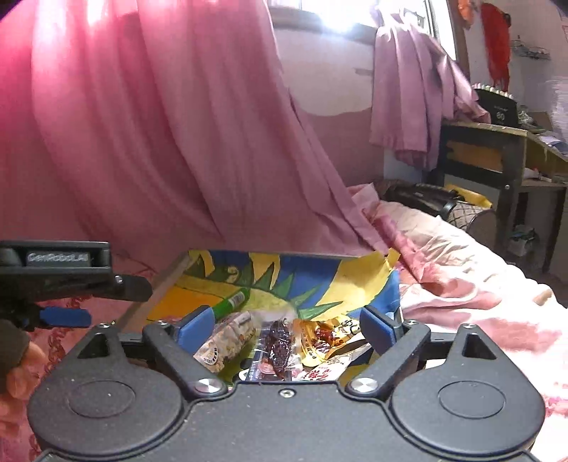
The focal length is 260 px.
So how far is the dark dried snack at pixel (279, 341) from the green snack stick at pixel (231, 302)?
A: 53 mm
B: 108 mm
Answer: B
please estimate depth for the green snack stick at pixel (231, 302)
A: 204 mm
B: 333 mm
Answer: B
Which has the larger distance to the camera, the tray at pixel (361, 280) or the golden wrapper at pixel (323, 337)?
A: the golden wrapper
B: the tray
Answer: B
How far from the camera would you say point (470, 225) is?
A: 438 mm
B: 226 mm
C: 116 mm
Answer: A
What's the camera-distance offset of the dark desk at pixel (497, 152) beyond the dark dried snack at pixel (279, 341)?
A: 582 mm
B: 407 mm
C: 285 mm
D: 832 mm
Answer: C
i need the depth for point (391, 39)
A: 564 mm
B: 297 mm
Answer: A
